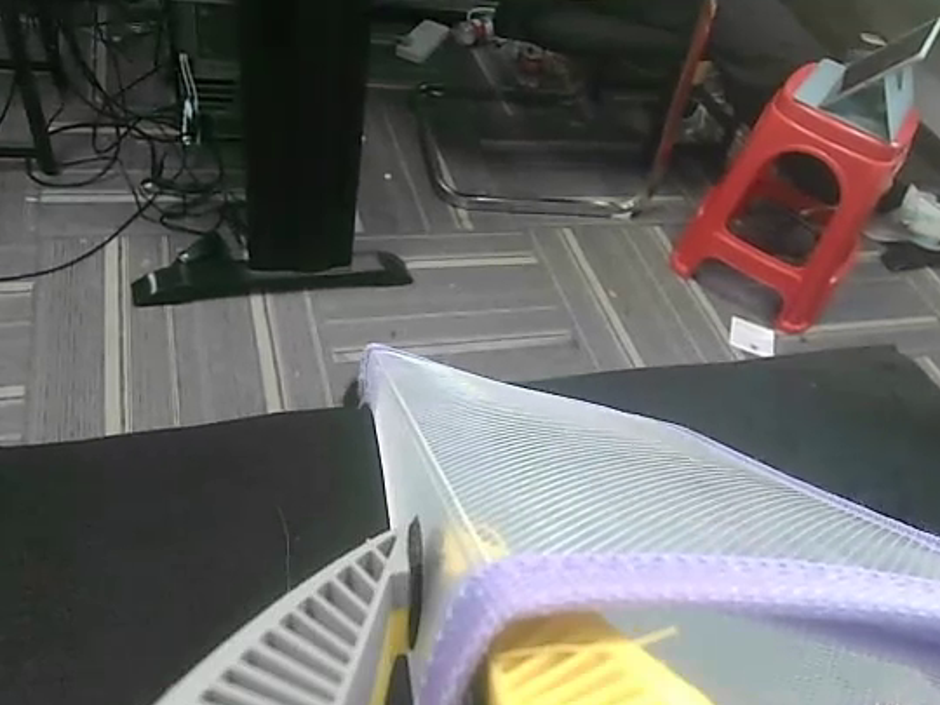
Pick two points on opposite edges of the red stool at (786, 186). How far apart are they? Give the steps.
Actual size ~ 26.3 cm
Edges: (736, 160), (862, 227)
Apparent size = sqrt((862 - 736)**2 + (227 - 160)**2) = 143 px
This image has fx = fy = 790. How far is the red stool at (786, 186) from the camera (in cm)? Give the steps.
Depth = focal length * actual size / apparent size = 790 * 26.3 / 143 = 145.3 cm
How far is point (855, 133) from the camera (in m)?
1.363
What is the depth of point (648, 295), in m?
1.558
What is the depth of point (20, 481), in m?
0.347
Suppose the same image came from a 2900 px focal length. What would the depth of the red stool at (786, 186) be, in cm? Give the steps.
Depth = focal length * actual size / apparent size = 2900 * 26.3 / 143 = 533.4 cm
